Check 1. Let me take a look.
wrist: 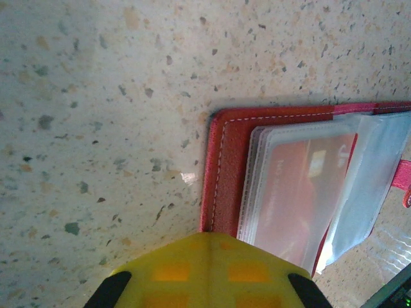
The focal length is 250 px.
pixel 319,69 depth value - 98 millimetres
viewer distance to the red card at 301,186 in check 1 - 99 millimetres
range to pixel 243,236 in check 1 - 93 millimetres
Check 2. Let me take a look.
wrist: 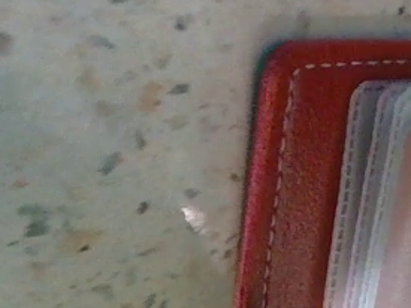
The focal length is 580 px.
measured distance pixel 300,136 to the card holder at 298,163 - 4 millimetres
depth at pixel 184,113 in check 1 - 72 millimetres
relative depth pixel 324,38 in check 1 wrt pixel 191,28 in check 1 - 29 millimetres
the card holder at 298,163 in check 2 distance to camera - 82 millimetres
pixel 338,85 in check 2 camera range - 81 millimetres
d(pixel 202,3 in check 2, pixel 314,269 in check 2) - 44 millimetres
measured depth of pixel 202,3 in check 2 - 71 millimetres
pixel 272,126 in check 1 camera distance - 86 millimetres
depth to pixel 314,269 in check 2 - 90 millimetres
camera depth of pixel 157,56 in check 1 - 62 millimetres
